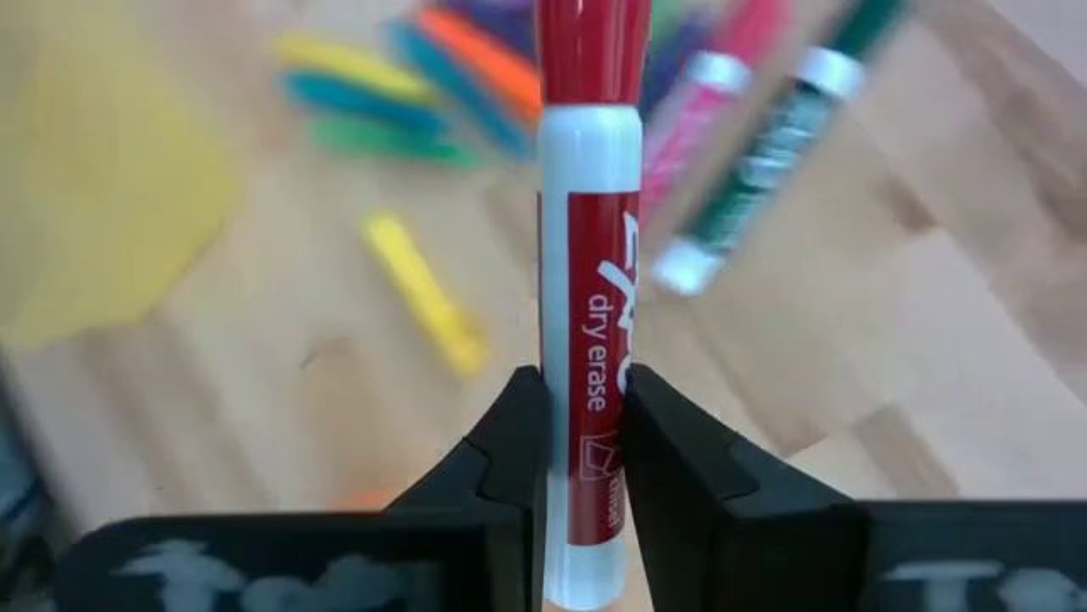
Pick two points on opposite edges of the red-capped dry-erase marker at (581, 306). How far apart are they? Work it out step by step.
True size ≈ 1.6 cm
Edges: (540, 306), (634, 306)
Apparent size = 634 - 540 = 94 px
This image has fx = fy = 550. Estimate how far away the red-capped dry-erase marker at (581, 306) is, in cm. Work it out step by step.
Depth = focal length · true size / apparent size = 550 · 1.6 / 94 = 9.4 cm
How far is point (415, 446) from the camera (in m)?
0.257
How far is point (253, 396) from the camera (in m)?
0.284
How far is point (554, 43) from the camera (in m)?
0.084
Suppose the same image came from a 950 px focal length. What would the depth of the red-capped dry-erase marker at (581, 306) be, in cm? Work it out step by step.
Depth = focal length · true size / apparent size = 950 · 1.6 / 94 = 16.2 cm
